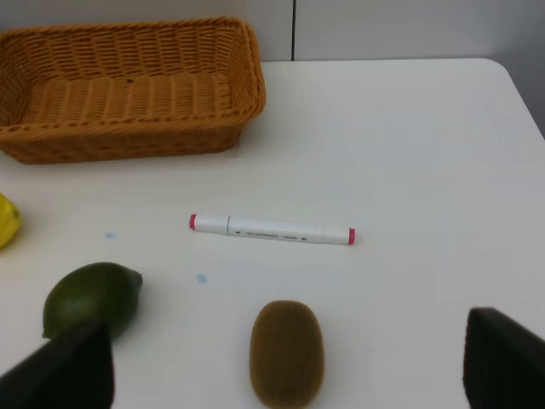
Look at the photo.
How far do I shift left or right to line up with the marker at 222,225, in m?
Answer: About 0.050 metres left.
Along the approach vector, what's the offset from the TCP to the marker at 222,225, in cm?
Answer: 33.6 centimetres ahead.
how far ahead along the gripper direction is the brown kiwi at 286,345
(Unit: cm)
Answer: 19.7 centimetres from the fingertips.
